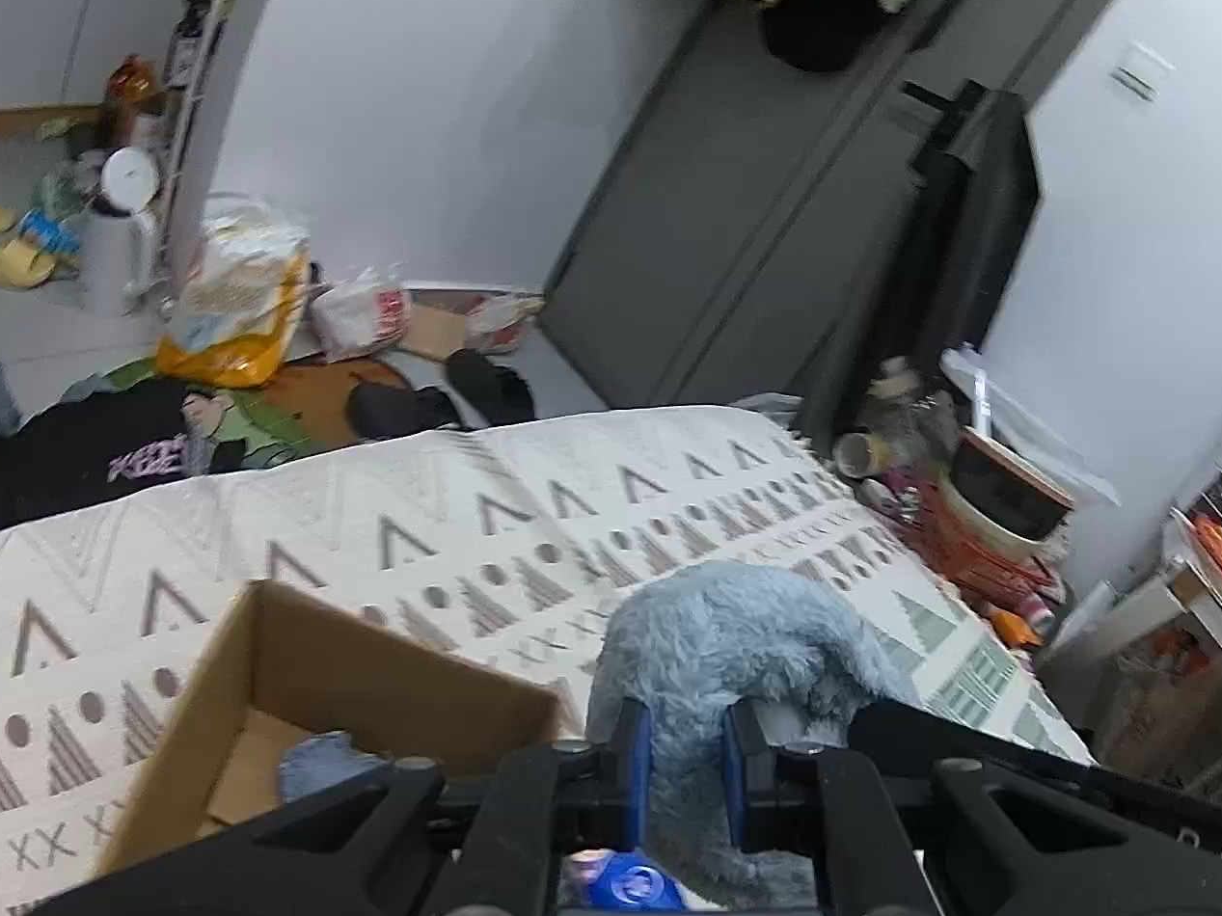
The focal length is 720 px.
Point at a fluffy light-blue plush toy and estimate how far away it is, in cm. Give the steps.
Location: (715, 633)
Endpoints: (660, 862), (805, 577)
Size in the image = sqrt((805 - 660)^2 + (862 - 577)^2) = 320 px
True size: about 7.0 cm
Depth = focal length * true size / size in the image = 720 * 7.0 / 320 = 15.8 cm
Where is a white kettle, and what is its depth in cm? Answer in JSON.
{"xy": [120, 242], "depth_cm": 88.0}
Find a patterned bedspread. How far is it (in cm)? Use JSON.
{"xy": [501, 547], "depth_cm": 48.5}
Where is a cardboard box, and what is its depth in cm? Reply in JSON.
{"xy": [291, 668], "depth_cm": 29.8}
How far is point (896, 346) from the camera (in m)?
0.891
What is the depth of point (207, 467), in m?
0.835
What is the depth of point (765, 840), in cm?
9.7
